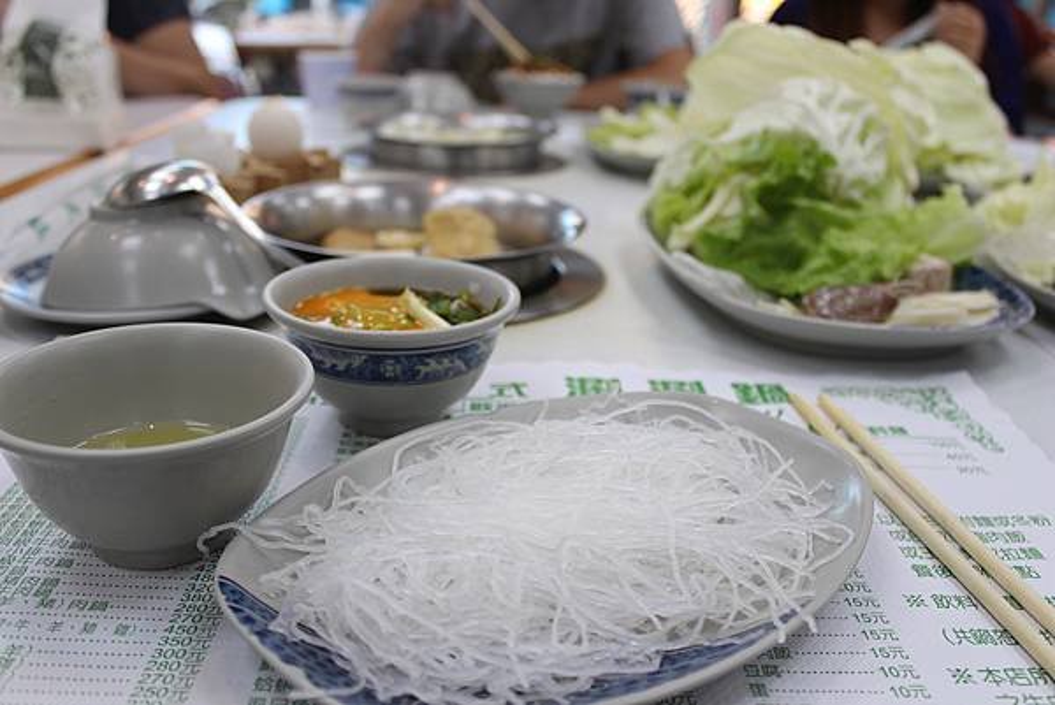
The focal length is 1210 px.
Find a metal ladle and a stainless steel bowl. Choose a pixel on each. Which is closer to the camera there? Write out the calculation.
Metal ladle: at (192, 183), depth ≈ 66.8 cm
Stainless steel bowl: at (408, 210), depth ≈ 86.3 cm
Depths: 66.8 < 86.3
Answer: metal ladle
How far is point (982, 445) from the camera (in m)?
0.618
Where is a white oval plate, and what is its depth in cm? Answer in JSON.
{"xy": [843, 329], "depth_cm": 67.8}
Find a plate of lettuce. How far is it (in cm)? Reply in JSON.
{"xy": [830, 208], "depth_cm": 75.8}
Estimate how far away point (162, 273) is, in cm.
66.9
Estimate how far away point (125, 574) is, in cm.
50.3
